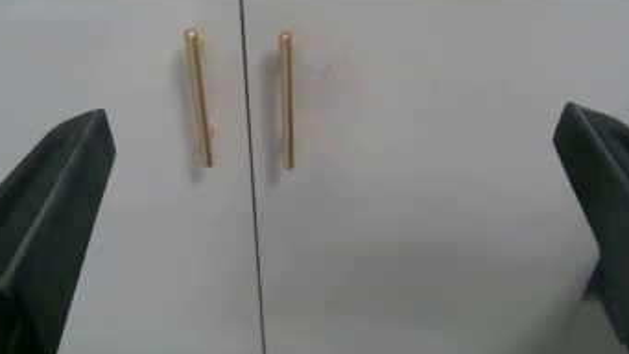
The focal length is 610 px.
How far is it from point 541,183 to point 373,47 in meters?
0.253

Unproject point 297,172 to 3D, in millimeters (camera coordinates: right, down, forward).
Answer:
(-18, -5, 634)

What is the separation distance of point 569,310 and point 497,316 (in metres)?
0.092

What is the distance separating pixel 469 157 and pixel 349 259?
0.194 meters

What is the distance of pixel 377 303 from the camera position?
2.573 feet

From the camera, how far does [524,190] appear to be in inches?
25.91

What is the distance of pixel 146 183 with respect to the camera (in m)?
0.639

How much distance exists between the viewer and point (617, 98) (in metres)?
0.581

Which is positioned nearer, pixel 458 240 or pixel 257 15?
pixel 257 15

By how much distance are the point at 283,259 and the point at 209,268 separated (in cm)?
9.1

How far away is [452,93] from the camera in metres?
0.572

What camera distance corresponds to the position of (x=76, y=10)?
1.653ft

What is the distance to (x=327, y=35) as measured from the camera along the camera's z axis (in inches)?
20.77

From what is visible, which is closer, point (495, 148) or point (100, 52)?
point (100, 52)

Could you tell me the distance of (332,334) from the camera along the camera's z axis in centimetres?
83.0

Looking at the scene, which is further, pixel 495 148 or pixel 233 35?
pixel 495 148

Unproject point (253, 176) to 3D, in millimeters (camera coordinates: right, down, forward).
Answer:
(-65, -1, 636)
